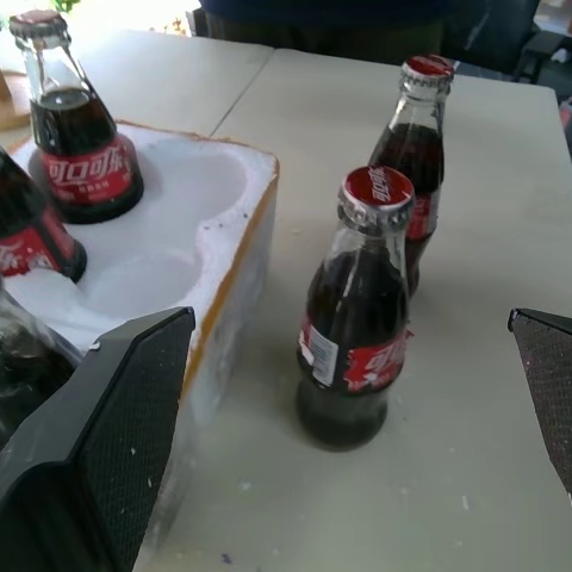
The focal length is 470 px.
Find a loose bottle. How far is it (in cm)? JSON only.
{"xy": [359, 323], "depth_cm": 20.9}
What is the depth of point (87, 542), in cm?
6.2
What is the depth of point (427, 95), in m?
0.255
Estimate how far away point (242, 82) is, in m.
0.619
